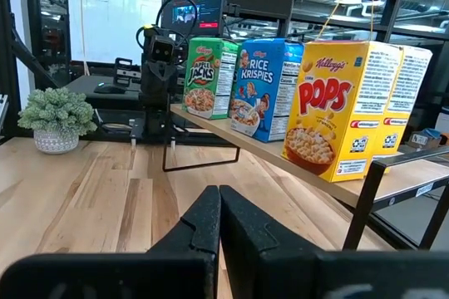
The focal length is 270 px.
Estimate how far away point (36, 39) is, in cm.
233.1
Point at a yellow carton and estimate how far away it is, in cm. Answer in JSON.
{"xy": [348, 71], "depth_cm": 22.0}
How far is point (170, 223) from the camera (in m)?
0.412
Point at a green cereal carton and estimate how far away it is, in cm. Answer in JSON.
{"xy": [211, 61], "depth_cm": 41.4}
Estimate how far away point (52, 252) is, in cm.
33.2
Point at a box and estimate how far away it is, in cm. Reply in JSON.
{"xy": [270, 55], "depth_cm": 32.1}
